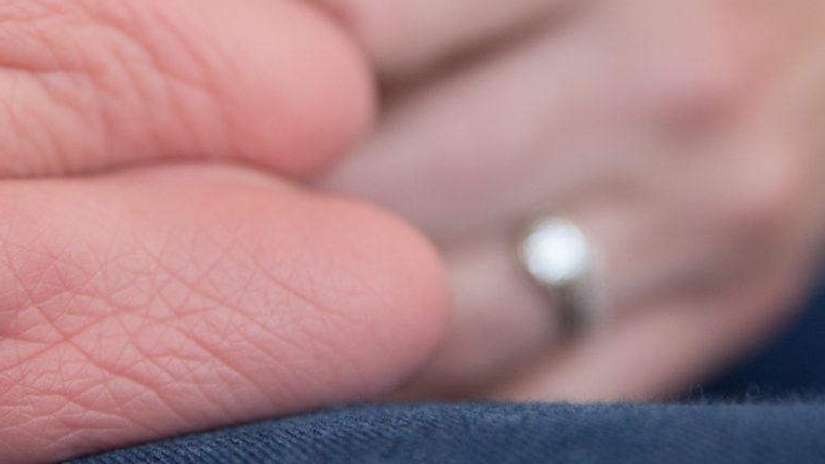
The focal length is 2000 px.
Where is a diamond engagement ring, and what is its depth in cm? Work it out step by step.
Position in the image: (563, 269)
Edges: (536, 219), (593, 328)
Apparent size = sqrt((593 - 536)**2 + (328 - 219)**2) = 123 px
Physical size ~ 1.4 cm
Depth = focal length * physical size / apparent size = 2000 * 1.4 / 123 = 22.8 cm
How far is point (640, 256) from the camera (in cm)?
23.5
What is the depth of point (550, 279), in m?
0.226
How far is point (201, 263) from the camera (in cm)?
17.8
